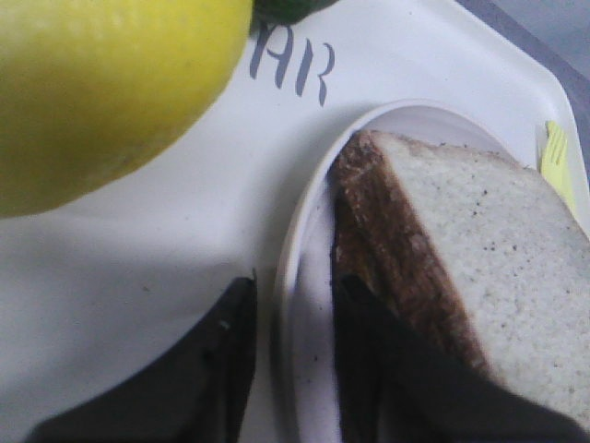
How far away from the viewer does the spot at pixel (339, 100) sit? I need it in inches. 7.6 inches, roughly.
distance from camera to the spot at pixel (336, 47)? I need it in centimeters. 19.9 centimeters, roughly.
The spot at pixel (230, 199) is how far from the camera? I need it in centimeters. 14.6 centimeters.
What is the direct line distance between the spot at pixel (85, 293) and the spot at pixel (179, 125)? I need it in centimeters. My estimate is 5.2 centimeters.
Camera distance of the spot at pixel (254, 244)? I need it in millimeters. Around 148 millimeters.
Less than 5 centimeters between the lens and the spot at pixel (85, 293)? no
